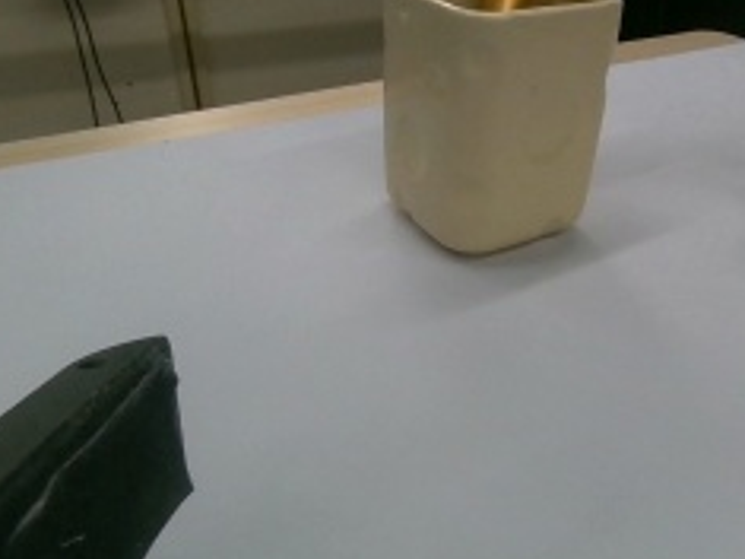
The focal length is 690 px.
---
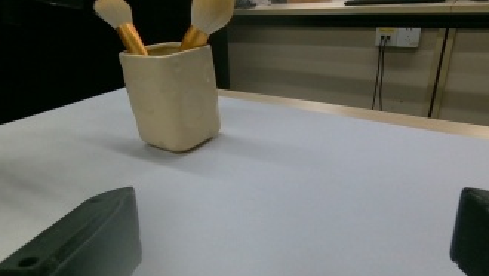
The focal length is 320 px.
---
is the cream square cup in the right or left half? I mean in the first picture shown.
right

